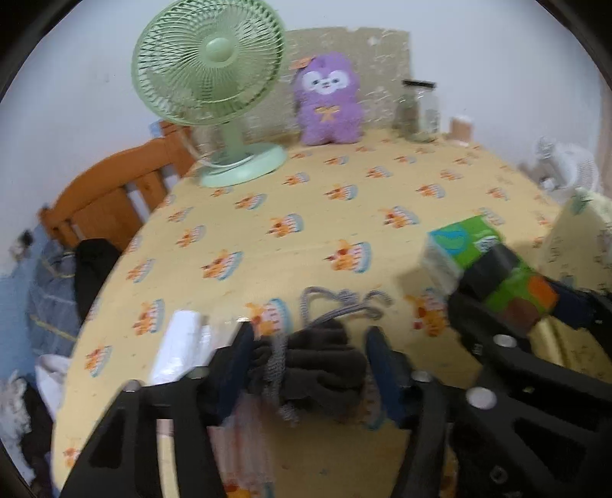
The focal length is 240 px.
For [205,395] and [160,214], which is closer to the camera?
[205,395]

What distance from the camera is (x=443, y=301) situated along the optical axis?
15.1 cm

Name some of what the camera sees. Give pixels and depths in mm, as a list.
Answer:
- dark grey drawstring pouch (325, 367): 101 mm
- white wrapped packet (176, 344): 135 mm
- pack (470, 249): 93 mm
- yellow tablecloth (306, 238): 221 mm

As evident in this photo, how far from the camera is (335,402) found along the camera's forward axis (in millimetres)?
94

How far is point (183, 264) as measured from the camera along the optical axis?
220 mm

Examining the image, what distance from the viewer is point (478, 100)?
1.274 ft

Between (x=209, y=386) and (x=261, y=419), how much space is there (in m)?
0.063

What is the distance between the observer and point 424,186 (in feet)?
0.881

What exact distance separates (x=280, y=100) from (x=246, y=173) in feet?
0.853

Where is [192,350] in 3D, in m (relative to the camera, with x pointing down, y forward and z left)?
(0.055, 0.137, 0.078)

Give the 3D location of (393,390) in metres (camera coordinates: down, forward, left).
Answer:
(0.043, 0.071, -0.030)

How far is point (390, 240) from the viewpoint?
0.204 metres

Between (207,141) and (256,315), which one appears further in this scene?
(207,141)

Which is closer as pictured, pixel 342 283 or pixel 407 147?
pixel 342 283

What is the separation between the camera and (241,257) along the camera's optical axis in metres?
0.216

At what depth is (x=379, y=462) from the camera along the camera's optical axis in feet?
0.286

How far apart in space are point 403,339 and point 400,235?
0.350 feet

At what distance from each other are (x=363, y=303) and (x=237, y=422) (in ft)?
0.373
